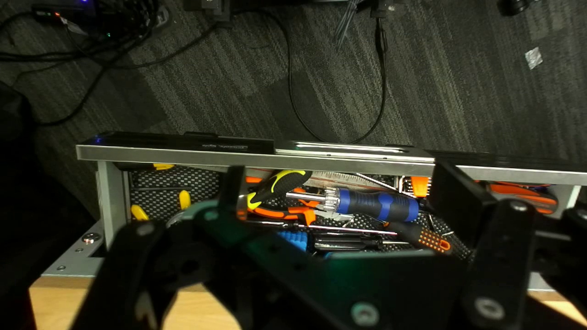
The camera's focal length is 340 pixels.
From where this photo was taken, how far away is the spot at pixel (552, 14)?
Answer:
About 143 cm.
What distance is the spot at pixel (385, 30) from the camera at?
Answer:
Roughly 144 cm from the viewpoint.
At what distance from the camera does the spot at pixel (347, 48) appear?
Answer:
About 143 cm from the camera.
What's the range from the camera to the spot at pixel (458, 58)?
Answer:
147 cm, roughly.
Depth of the spot at pixel (165, 15) from the viewer?
Answer:
It's roughly 136 cm from the lens.
Compute the depth of the spot at pixel (482, 90) in camera coordinates.
Answer:
Its depth is about 151 cm.
Is the camera more than 80 cm away from the spot at pixel (173, 88)?
Answer:
Yep
